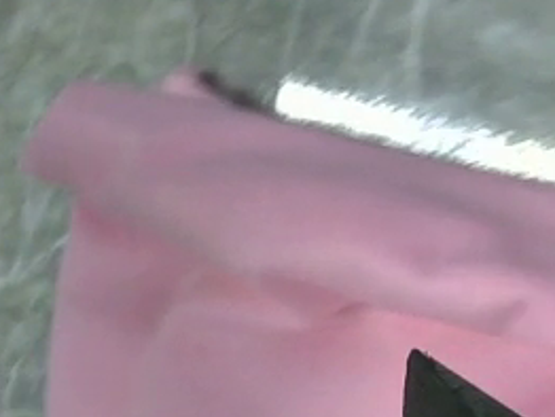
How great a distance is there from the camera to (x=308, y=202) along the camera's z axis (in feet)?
0.786

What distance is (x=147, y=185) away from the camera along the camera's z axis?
270mm

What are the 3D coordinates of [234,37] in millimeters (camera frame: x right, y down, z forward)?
(-17, -66, 327)

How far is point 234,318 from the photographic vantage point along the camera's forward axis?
0.941 ft

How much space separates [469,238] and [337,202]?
3.9 cm

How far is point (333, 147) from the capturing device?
0.262 meters

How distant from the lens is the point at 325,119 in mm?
304

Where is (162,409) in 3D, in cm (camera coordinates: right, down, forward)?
(-4.3, 7.4, 30.1)

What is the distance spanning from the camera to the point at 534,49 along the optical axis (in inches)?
10.45

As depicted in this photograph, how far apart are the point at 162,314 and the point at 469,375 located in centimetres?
11.7

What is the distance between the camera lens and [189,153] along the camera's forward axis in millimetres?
267

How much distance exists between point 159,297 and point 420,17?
13.4cm

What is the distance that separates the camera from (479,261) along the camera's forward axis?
21.1 centimetres

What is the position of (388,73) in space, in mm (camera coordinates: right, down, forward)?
(38, -46, 292)

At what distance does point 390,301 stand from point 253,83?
0.129 meters

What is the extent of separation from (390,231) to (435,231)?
12 mm

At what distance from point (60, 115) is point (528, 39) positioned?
0.157 metres

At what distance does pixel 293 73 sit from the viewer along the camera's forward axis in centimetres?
31.2
